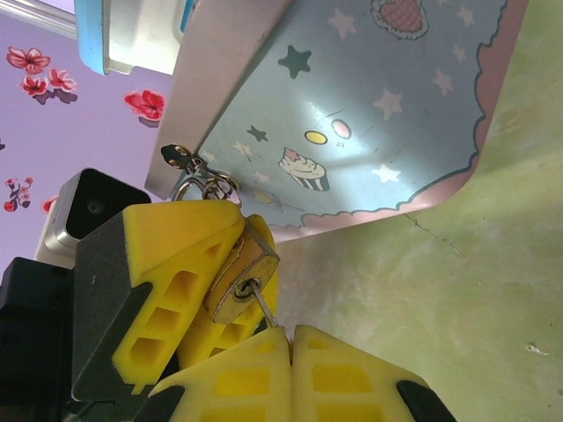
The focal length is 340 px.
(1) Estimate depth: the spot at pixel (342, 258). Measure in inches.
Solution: 8 in.
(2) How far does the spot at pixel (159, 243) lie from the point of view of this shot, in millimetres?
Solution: 104 mm.
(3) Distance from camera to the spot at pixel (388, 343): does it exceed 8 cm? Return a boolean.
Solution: True
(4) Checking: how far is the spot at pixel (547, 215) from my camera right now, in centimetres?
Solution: 11 cm.
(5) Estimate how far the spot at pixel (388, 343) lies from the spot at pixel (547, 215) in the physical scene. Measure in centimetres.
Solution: 8 cm.
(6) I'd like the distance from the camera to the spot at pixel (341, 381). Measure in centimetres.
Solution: 7 cm.
